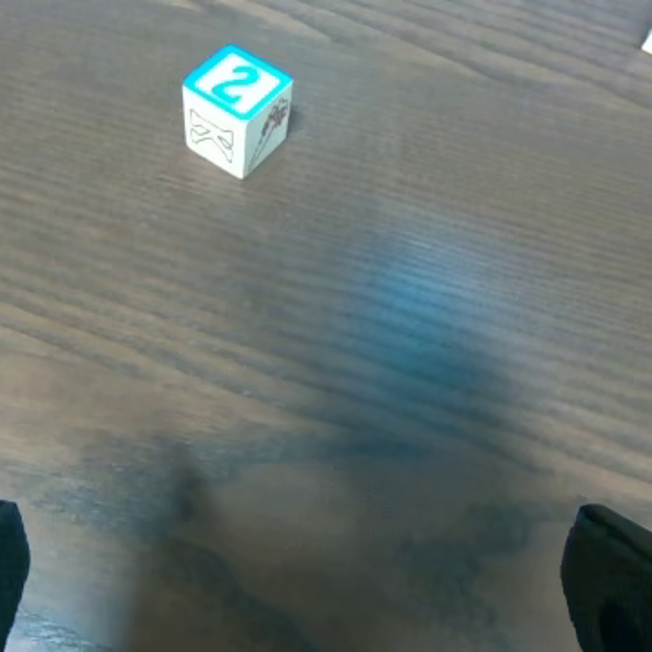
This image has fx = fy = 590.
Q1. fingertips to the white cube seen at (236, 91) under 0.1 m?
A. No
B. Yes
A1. A.

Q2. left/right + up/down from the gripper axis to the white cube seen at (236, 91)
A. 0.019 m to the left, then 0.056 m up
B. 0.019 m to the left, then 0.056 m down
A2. A.

